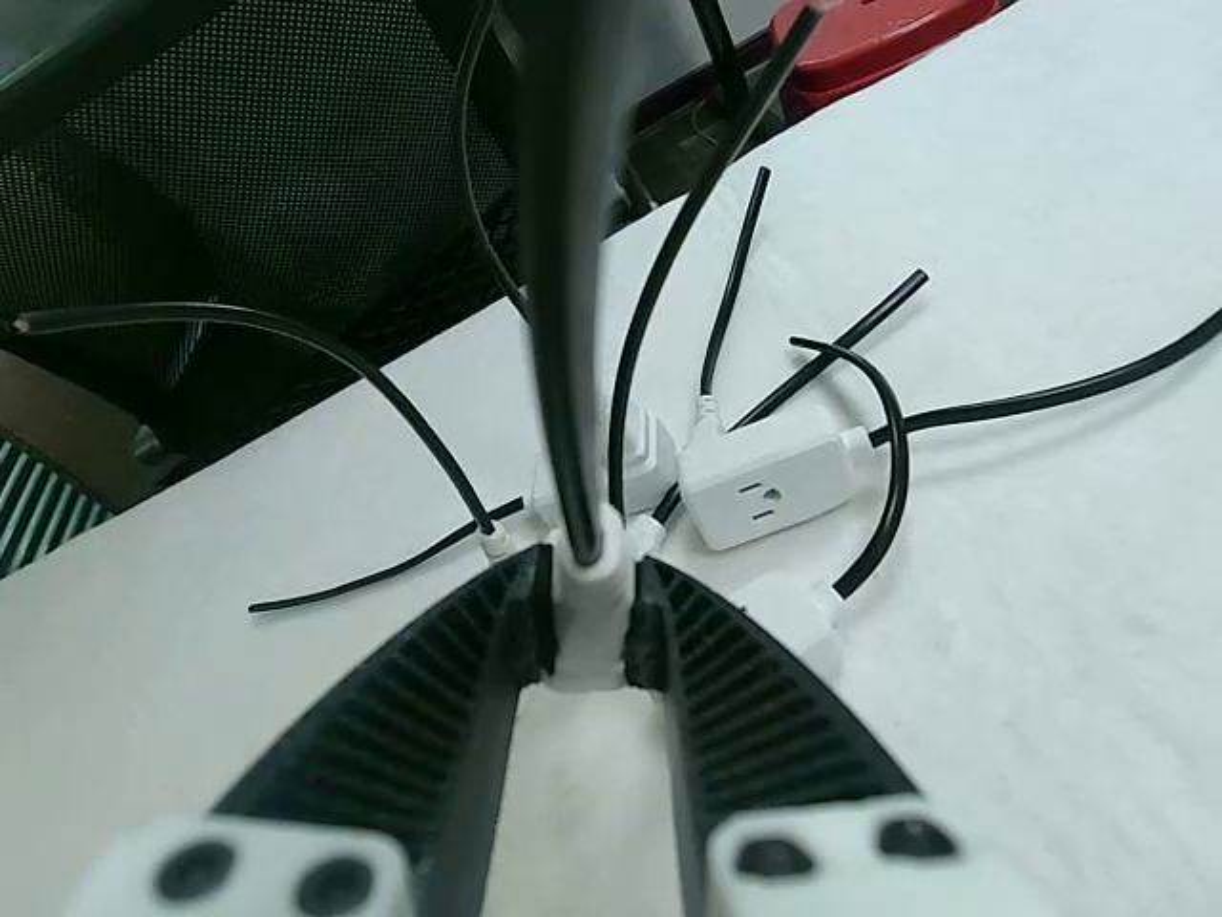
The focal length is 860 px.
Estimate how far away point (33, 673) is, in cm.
42.4
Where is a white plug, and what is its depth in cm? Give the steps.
Location: (770, 476)
Edges: (684, 501), (867, 440)
Size in pixels = √((867 - 684)² + (501 - 440)²) = 193 px
Real size ≈ 5.8 cm
Distance = focal length × real size / size in pixels = 860 × 5.8 / 193 = 25.8 cm
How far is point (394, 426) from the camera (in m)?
0.408
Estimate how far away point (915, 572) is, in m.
0.238
